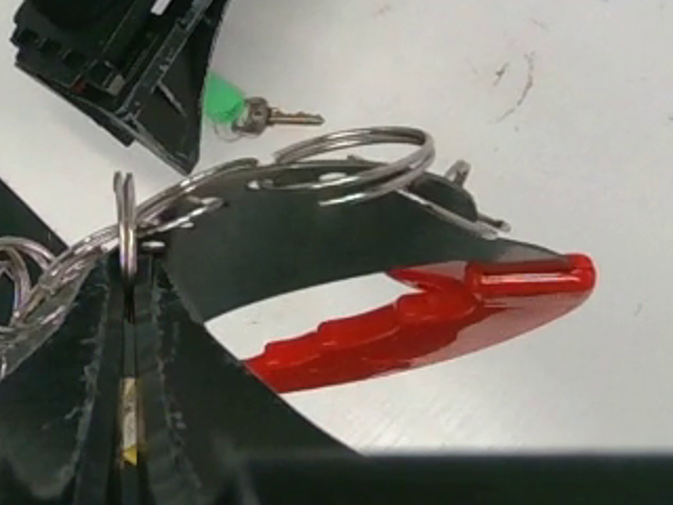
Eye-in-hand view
**In this picture, how far from the camera is the spot at [135, 394]?**
around 8.9 centimetres

**depth of the spot at [411, 70]**
around 52.1 centimetres

**Camera-to-spot at [484, 392] range?**
around 46.3 centimetres

